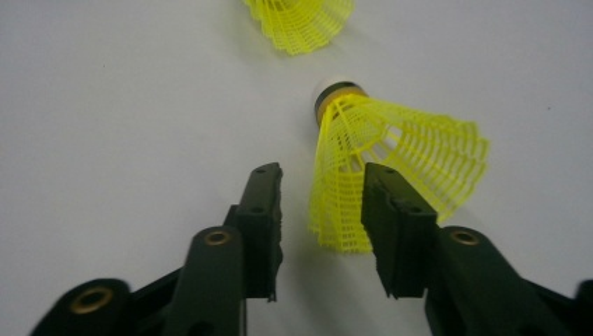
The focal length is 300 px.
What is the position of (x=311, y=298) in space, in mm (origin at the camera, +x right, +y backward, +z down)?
(6, -113, 48)

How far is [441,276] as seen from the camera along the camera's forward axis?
0.213ft

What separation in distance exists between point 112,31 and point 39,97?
2.40 inches

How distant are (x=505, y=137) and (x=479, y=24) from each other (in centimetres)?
11.1

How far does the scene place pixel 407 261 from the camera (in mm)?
72

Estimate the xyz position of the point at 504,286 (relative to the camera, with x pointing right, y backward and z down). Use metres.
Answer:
(0.038, -0.054, 0.021)

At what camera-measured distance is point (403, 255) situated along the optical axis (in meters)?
0.07

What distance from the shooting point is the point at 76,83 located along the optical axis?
0.16 meters

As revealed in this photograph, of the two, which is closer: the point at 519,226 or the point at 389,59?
the point at 519,226

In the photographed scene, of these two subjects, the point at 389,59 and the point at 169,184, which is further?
the point at 389,59

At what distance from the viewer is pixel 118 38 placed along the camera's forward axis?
18.4cm

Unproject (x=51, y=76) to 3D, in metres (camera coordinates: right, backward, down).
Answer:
(-0.132, -0.162, -0.050)

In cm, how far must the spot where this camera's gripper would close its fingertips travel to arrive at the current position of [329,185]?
0.7

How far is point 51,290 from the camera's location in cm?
10.8

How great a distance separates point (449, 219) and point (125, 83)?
0.18 m

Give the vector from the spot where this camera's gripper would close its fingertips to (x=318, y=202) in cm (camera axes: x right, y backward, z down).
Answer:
(0.0, -0.5, 0.5)

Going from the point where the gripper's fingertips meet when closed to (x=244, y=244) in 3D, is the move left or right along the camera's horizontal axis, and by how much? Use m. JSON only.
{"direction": "left", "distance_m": 0.021}

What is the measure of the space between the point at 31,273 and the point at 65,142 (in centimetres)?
6.1

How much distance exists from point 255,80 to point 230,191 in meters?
0.07

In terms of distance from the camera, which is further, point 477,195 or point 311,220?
point 477,195

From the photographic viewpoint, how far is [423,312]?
11.3cm

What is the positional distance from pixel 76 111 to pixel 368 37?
179 mm

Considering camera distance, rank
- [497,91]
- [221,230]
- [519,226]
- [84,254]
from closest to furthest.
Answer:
1. [221,230]
2. [84,254]
3. [519,226]
4. [497,91]

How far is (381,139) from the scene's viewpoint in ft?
0.44

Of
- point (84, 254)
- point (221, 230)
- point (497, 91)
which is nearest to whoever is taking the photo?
point (221, 230)

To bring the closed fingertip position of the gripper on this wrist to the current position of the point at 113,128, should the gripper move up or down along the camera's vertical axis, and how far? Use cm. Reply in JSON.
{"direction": "up", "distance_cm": 2.8}

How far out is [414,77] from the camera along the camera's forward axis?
185 millimetres
